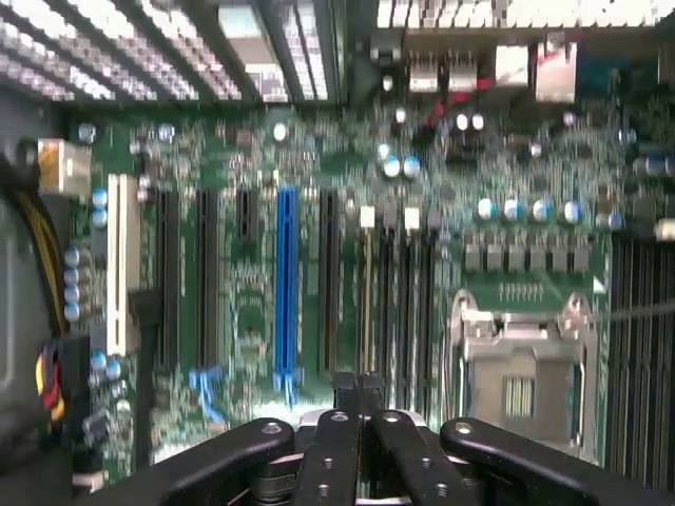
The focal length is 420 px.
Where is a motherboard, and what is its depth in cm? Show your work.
Position in the image: (306, 247)
Opposite edges: (66, 296), (608, 286)
Apparent span = √((608 - 66)² + (296 - 286)²) = 542 px
True span ≈ 27.2 cm
Depth = focal length × true span / apparent span = 420 × 27.2 / 542 = 21.1 cm
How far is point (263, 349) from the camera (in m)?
0.212
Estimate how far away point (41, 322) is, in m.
0.206
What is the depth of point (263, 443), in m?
0.093
